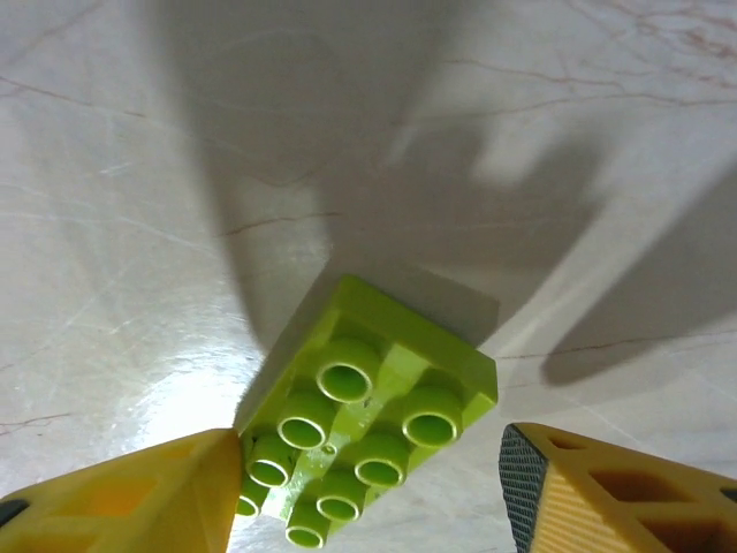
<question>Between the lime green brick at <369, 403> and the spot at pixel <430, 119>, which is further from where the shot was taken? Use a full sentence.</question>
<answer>Comparing how far the spot at pixel <430, 119> and the lime green brick at <369, 403> are from the camera, the farther is the lime green brick at <369, 403>.</answer>
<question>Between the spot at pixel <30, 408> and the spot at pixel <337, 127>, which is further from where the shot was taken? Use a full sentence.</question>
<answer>Comparing how far the spot at pixel <337, 127> and the spot at pixel <30, 408> are from the camera, the farther is the spot at pixel <30, 408>.</answer>
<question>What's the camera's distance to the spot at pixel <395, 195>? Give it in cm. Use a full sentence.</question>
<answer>The z-distance from the camera to the spot at pixel <395, 195> is 6.7 cm.</answer>
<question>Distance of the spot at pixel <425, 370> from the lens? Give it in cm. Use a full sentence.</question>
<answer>Along the camera's viewing axis, the spot at pixel <425, 370> is 7.6 cm out.</answer>
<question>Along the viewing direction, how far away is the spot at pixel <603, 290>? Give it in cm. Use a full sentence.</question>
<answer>The distance between the lens and the spot at pixel <603, 290> is 7.7 cm.</answer>
